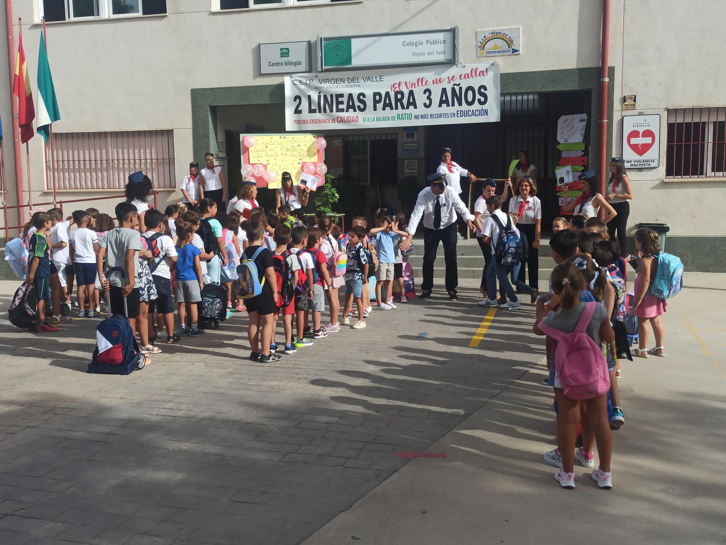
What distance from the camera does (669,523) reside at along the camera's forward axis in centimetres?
398

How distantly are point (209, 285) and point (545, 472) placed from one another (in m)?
5.74

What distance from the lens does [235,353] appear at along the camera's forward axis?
8.04m

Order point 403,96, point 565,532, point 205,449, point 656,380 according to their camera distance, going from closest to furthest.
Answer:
point 565,532, point 205,449, point 656,380, point 403,96

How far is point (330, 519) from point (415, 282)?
28.5 ft

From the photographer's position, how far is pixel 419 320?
963 centimetres

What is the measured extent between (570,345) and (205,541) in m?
2.44

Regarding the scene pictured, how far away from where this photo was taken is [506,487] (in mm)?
4473

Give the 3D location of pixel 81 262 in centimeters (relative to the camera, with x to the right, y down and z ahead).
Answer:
(-395, -14, 1002)

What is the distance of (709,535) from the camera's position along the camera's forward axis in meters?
3.83

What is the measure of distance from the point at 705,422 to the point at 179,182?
11914 millimetres

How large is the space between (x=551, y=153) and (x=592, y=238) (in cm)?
1073

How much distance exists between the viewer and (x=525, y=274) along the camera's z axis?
10.8 m

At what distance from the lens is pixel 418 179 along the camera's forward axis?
16.8 m

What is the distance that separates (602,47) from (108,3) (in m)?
9.98

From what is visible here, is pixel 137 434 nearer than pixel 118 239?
Yes

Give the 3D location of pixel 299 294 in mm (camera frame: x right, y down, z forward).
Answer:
(-707, 240, 7926)

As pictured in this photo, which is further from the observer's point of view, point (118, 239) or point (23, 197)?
point (23, 197)

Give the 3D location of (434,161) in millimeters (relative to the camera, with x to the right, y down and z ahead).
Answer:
(1678, -2617, 16812)

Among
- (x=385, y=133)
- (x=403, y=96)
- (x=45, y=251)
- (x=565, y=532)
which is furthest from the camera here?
(x=385, y=133)

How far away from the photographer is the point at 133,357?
24.1 ft

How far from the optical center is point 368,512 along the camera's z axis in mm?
4148
